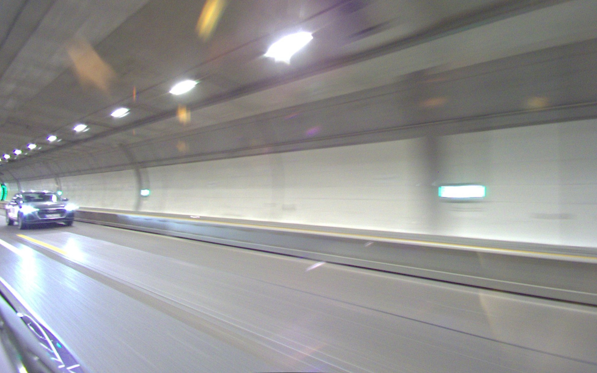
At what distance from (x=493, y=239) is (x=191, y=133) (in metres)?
13.9

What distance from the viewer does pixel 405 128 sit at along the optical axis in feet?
32.2

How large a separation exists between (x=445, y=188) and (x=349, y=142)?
138 inches

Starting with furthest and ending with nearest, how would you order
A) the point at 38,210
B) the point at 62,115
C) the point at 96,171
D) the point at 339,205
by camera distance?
1. the point at 96,171
2. the point at 62,115
3. the point at 38,210
4. the point at 339,205

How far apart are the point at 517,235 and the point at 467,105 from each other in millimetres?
3609

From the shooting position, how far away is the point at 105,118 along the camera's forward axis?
15.2 m

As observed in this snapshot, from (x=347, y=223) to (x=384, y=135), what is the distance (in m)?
3.31

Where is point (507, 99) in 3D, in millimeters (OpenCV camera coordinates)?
(5491, -2153, 7969)

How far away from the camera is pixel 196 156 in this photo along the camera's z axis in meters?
17.2

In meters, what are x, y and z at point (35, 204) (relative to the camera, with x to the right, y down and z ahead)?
(-11.82, 0.86, 14.19)

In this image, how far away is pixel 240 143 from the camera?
14593 mm

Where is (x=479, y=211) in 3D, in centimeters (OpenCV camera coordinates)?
(523, 73, 874)

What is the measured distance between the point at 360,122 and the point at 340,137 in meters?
0.96

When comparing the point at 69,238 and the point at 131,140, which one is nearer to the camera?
the point at 69,238

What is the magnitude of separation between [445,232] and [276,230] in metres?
5.45

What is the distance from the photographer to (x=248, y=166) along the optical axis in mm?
14807

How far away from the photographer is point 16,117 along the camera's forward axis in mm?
15556

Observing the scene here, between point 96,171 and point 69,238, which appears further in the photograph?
point 96,171

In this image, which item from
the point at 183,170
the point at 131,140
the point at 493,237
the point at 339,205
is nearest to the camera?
the point at 493,237

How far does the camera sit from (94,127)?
16.9m

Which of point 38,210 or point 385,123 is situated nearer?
point 385,123

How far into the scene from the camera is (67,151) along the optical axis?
2530cm

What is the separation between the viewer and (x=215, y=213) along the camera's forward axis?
1628cm
